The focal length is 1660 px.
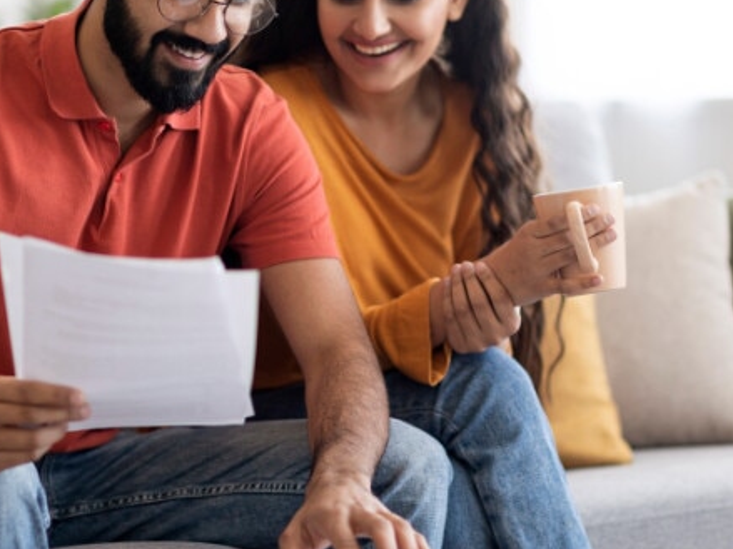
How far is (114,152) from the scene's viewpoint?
1789 millimetres

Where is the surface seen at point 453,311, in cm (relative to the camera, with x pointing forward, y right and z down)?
(187, 10, 4)

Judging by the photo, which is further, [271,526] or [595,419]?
[595,419]

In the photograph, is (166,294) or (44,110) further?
(44,110)

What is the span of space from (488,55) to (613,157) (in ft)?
5.58

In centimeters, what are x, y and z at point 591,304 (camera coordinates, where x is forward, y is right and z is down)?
(257, 35, 5)

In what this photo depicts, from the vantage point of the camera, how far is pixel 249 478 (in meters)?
1.75

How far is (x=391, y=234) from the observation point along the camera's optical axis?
7.15ft

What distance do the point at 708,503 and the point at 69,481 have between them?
91 centimetres

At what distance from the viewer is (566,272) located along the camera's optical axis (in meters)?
1.78

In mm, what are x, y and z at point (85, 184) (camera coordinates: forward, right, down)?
(1753, -298, -96)

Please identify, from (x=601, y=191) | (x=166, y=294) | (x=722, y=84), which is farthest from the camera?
(x=722, y=84)

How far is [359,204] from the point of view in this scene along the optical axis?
7.12ft

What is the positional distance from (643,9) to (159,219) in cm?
228

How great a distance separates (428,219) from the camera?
7.25 ft

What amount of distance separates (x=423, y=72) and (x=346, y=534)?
994 millimetres

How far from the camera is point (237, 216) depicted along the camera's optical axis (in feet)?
6.18

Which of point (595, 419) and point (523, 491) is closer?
point (523, 491)

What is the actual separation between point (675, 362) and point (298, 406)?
0.81 meters

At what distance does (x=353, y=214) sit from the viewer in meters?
2.15

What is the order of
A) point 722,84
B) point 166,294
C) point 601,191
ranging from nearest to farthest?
point 166,294
point 601,191
point 722,84

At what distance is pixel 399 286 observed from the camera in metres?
2.17

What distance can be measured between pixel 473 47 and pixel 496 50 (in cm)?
4
